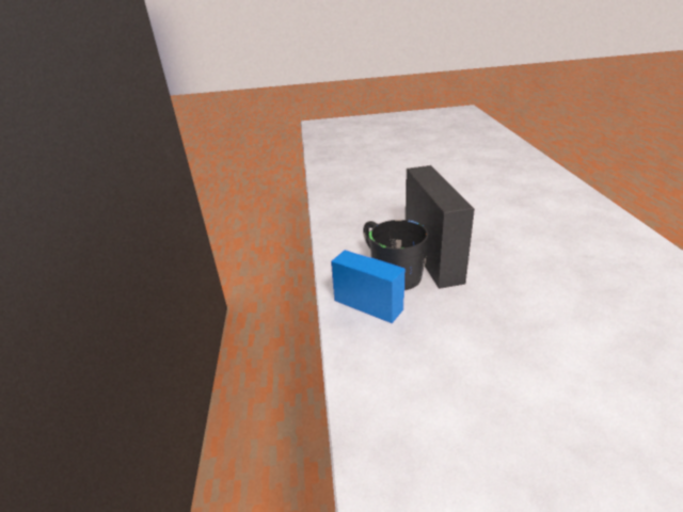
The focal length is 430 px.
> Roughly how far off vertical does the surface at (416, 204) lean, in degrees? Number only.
0
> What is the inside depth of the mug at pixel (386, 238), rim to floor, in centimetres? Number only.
6.3
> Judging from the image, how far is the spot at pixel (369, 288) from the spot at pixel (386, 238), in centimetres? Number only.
11.2
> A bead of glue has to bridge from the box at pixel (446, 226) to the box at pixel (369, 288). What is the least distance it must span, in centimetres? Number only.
6.1
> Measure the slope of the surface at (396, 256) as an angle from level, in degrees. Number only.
88
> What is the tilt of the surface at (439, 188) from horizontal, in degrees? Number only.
0
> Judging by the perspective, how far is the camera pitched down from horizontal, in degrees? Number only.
33
